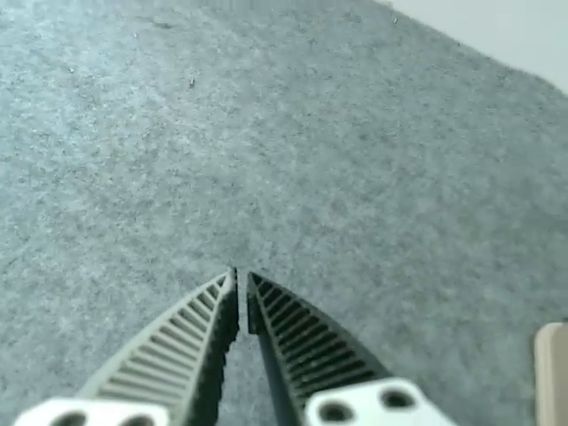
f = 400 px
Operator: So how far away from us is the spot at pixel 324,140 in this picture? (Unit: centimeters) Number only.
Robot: 26.9
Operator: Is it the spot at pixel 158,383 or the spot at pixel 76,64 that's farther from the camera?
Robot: spot at pixel 76,64
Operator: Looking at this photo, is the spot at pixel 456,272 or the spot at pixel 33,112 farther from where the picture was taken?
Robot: spot at pixel 33,112
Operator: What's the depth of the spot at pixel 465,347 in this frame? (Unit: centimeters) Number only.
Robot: 19.2
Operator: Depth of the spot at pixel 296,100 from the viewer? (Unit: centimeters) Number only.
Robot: 29.2
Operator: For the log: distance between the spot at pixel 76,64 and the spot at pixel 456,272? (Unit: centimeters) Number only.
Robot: 28.6
